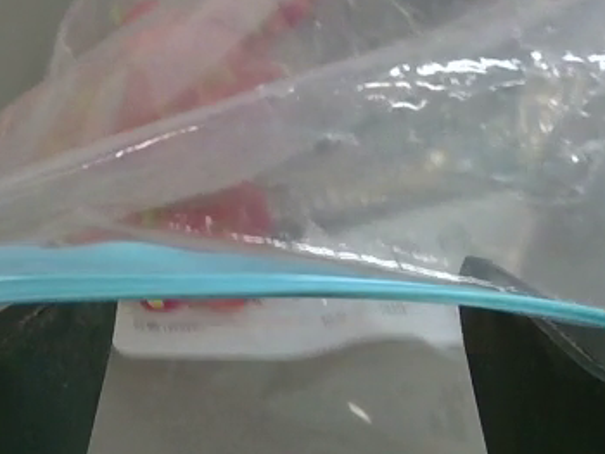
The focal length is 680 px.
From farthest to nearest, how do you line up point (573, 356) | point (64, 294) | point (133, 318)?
point (133, 318) → point (64, 294) → point (573, 356)

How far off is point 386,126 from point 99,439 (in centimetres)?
13.0

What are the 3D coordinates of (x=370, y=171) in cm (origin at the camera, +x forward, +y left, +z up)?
(21.3, -2.1, 1.8)

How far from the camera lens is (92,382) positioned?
0.134m

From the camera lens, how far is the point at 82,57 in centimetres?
22.4

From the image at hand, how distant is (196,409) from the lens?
0.210 metres

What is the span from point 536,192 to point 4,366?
0.180m

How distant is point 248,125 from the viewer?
0.680 ft

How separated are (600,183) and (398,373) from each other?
0.093 metres

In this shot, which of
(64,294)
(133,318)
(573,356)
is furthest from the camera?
(133,318)

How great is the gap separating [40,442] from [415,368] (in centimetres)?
14.2

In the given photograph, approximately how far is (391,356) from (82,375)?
0.394 ft

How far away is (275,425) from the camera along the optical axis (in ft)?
0.701

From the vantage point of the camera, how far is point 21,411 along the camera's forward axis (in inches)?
3.90

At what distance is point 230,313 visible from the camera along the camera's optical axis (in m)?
0.214

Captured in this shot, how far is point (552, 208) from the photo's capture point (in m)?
0.227

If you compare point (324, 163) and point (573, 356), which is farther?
point (324, 163)

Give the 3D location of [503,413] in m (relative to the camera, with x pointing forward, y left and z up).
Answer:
(0.121, -0.035, -0.033)

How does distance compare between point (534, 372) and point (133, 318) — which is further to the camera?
point (133, 318)

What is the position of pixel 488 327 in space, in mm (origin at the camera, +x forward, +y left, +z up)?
(130, -35, -19)

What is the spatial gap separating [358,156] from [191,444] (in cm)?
10.3

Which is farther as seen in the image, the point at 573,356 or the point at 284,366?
the point at 284,366

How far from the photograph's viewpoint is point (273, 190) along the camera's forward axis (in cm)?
20.8
